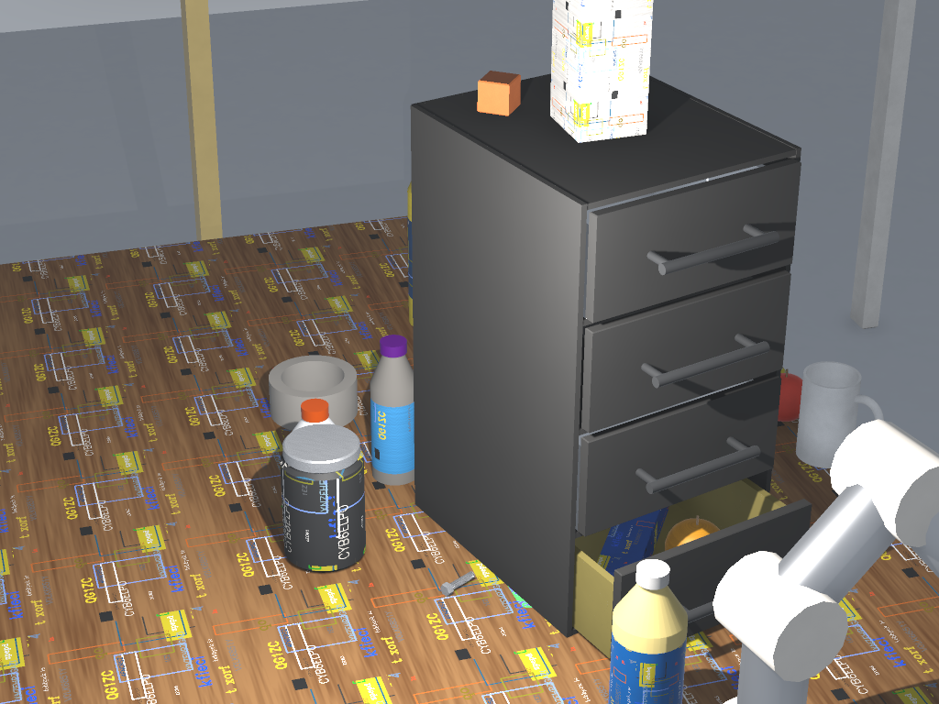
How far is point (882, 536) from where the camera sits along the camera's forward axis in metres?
1.656

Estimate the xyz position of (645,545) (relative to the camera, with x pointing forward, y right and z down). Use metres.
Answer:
(1.977, 0.181, 0.200)

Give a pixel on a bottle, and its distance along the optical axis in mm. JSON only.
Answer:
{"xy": [392, 414], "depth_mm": 2122}

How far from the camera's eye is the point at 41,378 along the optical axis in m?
2.385

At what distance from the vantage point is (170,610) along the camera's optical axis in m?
1.951

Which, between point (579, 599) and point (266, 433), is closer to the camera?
point (579, 599)

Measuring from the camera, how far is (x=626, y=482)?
1852mm

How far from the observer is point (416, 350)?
2033mm

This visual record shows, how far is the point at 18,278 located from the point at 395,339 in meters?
0.758

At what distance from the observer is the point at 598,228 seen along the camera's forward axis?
5.571 feet

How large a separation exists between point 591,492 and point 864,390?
2.470 metres

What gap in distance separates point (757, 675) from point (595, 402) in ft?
0.957

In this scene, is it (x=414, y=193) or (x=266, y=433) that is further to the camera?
(x=266, y=433)

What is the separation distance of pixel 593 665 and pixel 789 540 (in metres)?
0.238

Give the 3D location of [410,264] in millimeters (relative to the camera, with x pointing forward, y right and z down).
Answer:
(2476, -77, -113)

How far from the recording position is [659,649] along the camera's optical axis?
1.720m

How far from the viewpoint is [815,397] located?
7.113ft

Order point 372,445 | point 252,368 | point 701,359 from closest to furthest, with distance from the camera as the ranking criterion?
point 701,359 → point 372,445 → point 252,368
